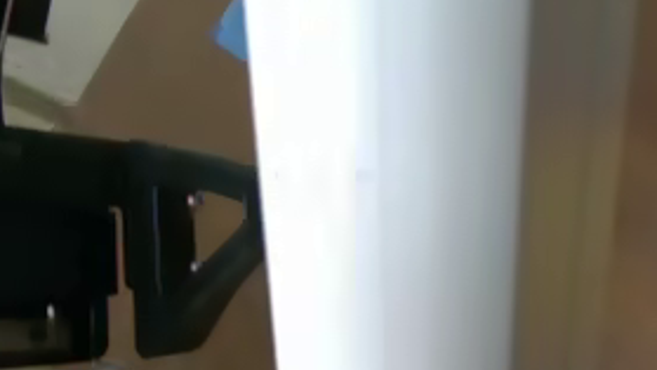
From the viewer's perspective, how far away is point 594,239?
0.06m

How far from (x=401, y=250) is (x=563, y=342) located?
17 millimetres

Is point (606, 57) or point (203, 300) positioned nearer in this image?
point (606, 57)

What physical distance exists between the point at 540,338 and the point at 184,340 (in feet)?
0.60

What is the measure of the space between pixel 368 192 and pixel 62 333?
7.78 inches

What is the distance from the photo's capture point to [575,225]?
5.6 centimetres

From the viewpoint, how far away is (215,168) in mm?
219

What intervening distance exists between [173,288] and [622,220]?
210 mm

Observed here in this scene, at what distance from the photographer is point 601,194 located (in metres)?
0.06

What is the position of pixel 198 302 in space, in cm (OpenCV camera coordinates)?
(-3.5, 3.3, 21.9)

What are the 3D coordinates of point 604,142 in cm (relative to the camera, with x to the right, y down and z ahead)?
(2.1, -0.3, 5.7)

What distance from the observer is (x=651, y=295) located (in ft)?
1.04

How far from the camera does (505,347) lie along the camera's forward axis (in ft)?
0.18

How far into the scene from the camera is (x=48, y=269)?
22.8cm

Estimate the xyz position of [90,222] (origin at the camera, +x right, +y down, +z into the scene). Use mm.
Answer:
(-69, 11, 237)

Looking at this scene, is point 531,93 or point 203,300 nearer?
point 531,93

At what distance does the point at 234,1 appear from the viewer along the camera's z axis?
2.235 feet

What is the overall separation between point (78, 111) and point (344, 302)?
32.89 inches

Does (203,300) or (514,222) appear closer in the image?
(514,222)

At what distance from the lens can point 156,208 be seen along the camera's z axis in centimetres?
23.5
